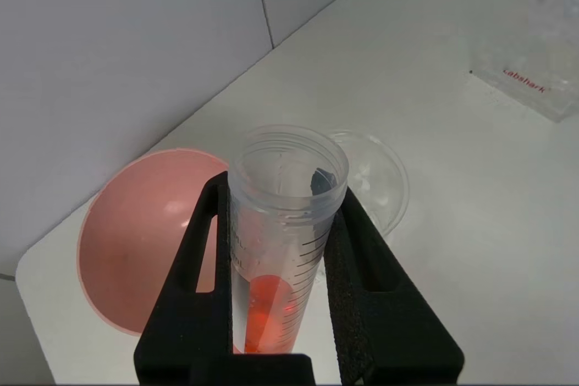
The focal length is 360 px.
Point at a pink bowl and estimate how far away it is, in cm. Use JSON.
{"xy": [138, 216], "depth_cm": 33.1}
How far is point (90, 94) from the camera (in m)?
0.311
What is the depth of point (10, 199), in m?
0.332
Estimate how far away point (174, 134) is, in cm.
40.1
